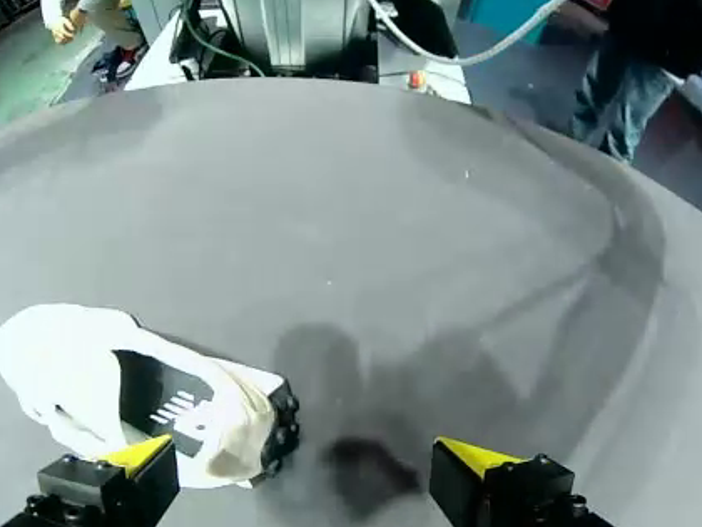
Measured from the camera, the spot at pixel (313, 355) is 11 inches away.
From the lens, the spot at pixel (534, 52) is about 70 inches away.
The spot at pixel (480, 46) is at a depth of 65 inches.
